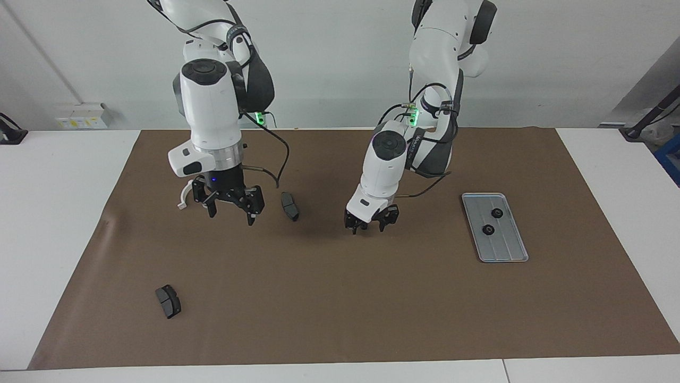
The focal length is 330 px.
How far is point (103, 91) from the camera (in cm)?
178.9
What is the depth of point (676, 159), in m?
2.08
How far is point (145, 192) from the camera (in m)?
1.06
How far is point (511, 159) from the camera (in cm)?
116.6
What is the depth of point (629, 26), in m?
1.62
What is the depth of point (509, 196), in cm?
106.9
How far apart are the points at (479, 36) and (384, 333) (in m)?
0.78
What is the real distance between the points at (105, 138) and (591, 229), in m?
1.68
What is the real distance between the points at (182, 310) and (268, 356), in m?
0.26
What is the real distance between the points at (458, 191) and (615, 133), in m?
0.74
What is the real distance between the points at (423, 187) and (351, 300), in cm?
45.7
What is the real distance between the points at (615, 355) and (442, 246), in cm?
47.7
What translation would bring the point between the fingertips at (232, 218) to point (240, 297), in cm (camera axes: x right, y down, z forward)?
-1.9, 21.8, 12.2
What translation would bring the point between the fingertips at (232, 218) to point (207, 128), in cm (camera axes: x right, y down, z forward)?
2.5, -16.6, -19.9
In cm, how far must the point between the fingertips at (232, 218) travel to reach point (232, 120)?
26.5
